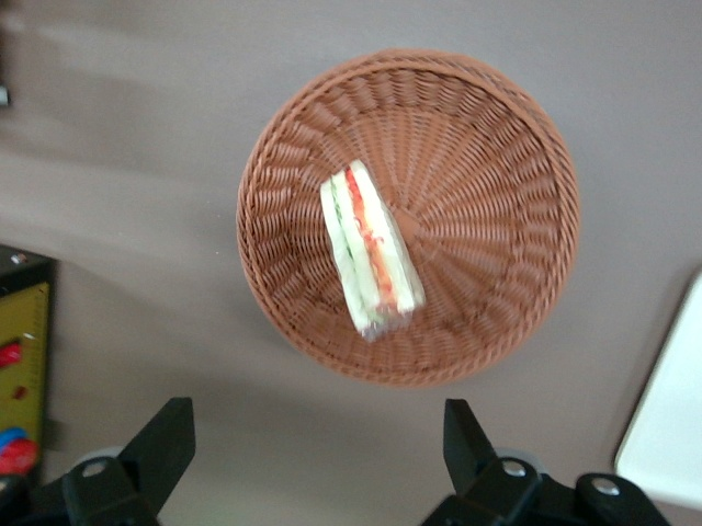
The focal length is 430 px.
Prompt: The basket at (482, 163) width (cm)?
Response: approx. 29 centimetres

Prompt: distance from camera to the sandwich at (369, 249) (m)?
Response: approx. 0.33 metres

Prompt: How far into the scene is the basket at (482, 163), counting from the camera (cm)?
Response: approx. 38 centimetres

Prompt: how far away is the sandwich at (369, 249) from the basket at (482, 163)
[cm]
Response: approx. 14 centimetres

